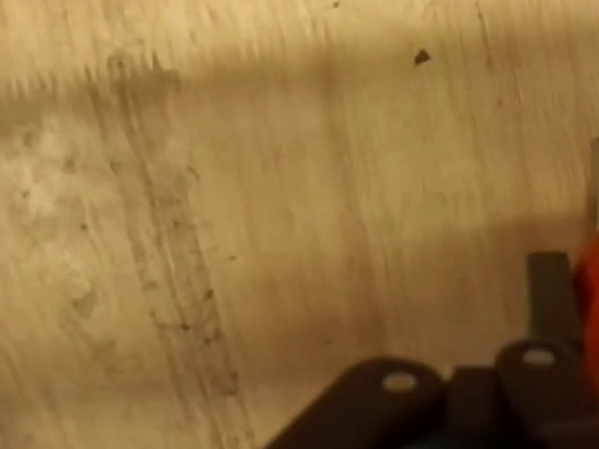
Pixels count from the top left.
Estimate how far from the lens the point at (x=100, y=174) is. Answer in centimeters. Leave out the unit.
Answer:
28.2
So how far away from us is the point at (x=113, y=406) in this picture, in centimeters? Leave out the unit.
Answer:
29.3
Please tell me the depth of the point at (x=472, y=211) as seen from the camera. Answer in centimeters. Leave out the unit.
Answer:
26.5
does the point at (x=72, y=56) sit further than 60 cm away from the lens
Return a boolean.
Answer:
false
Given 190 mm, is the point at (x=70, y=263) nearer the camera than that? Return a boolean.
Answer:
false
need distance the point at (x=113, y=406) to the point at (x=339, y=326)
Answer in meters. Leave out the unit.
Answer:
0.070
